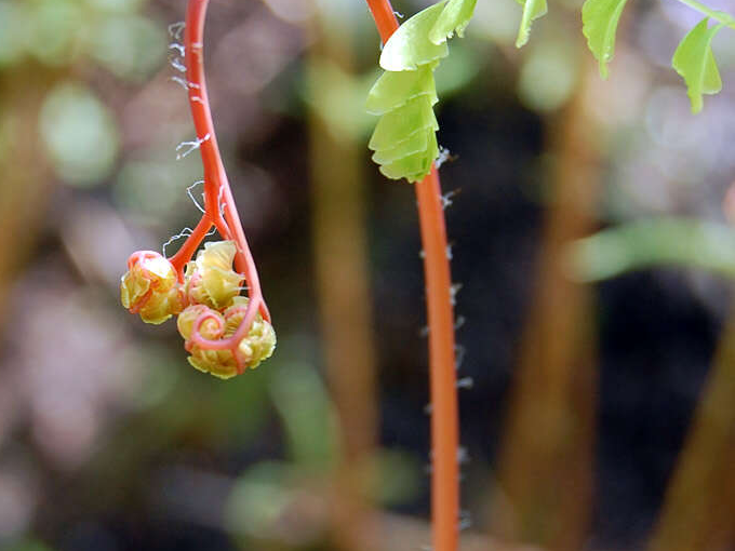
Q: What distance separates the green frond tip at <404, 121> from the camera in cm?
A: 17.0 cm
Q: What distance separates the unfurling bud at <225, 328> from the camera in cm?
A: 17.6 cm
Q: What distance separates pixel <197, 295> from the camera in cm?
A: 17.7 cm
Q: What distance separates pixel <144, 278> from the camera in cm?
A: 17.7 cm
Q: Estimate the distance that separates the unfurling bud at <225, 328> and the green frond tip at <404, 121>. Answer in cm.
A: 2.8 cm
